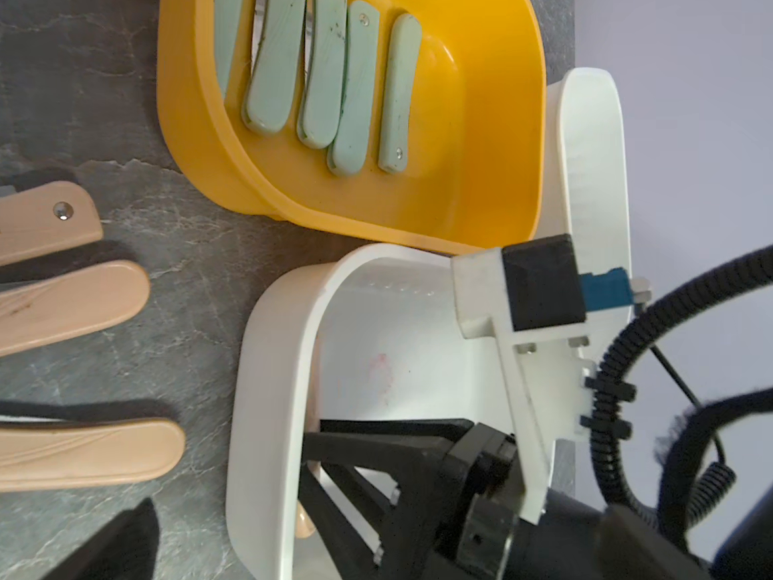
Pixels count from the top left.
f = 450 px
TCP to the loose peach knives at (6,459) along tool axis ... 46mm
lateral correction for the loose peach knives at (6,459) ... left
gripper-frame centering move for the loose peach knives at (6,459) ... 118mm to the left; 29mm down
